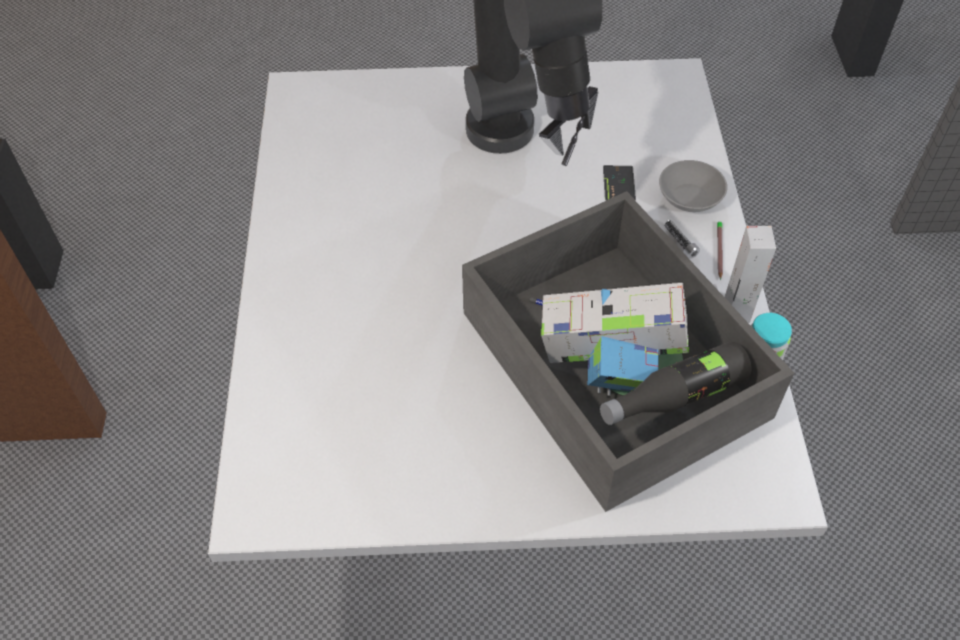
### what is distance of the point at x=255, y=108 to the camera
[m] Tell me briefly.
3.13 m from the camera.

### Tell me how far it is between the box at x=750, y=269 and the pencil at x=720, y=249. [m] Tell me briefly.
Roughly 0.19 m in a straight line.

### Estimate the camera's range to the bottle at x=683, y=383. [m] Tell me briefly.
Approximately 1.37 m.

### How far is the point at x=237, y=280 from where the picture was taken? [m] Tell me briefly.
Somewhere near 2.71 m.

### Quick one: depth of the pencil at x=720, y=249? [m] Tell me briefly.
Approximately 1.66 m.

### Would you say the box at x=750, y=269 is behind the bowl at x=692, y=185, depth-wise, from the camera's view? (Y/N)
N

